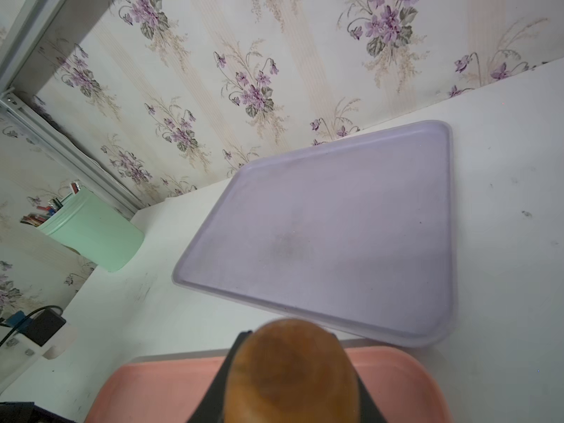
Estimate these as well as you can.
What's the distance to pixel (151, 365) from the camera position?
11.6 in.
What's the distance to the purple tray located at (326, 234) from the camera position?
11.6 in.
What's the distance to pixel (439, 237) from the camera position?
8.8 in.
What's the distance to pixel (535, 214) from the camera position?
7.9 in.
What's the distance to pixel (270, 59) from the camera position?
15.7 in.
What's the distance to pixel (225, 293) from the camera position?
12.5 in.
